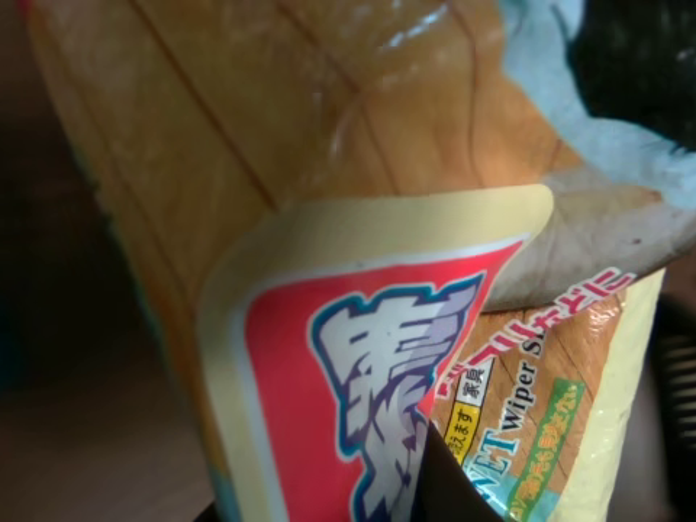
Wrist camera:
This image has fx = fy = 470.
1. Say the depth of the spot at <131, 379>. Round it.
25 centimeters.
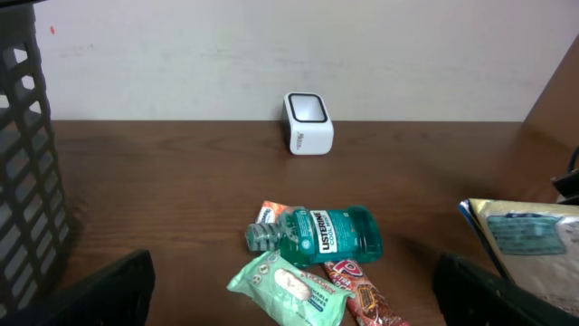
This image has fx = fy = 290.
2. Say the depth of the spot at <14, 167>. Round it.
22 centimeters.
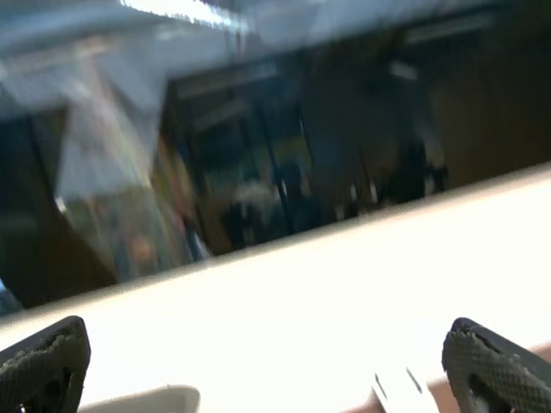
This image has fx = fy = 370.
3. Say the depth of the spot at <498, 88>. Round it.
90 centimeters.
